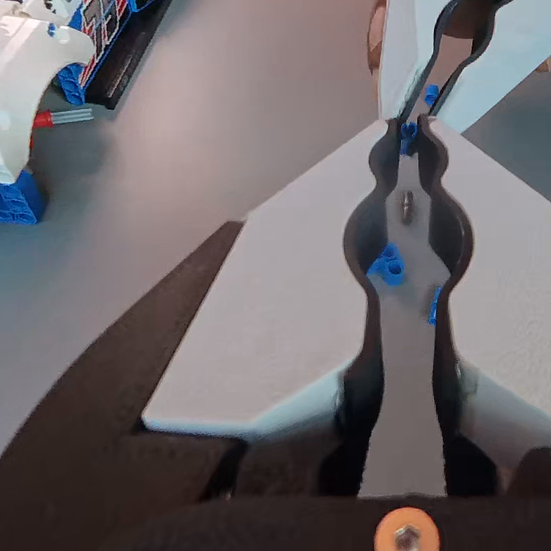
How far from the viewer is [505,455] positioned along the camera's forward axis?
2.81 inches

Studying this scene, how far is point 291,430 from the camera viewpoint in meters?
0.072

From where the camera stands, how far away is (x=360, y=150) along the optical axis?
0.111 m

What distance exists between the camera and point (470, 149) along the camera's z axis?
0.349 ft

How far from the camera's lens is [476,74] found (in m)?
0.139

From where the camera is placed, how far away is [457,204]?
94 mm
